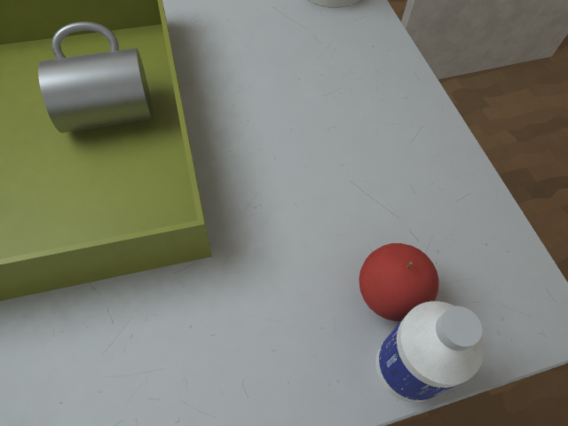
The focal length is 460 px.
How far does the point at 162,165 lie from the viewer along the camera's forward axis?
56.5 centimetres

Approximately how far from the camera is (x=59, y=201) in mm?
534

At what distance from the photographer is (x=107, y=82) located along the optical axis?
526 millimetres

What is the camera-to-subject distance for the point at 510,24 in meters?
1.581

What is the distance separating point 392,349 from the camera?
398 millimetres

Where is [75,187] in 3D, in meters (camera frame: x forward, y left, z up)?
(0.544, 0.246, 0.030)

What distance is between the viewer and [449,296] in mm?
497

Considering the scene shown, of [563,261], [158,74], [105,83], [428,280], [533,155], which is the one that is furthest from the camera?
[533,155]

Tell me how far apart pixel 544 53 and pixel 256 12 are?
1.519m

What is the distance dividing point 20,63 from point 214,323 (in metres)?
0.468

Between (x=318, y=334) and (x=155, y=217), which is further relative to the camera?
(x=155, y=217)

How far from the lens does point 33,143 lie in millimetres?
574

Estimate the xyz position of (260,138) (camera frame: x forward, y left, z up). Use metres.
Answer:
(0.596, 0.030, 0.097)

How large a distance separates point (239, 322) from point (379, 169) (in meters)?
0.257

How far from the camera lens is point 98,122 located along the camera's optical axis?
554mm

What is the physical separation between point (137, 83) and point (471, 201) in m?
0.421

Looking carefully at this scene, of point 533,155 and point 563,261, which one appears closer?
point 563,261
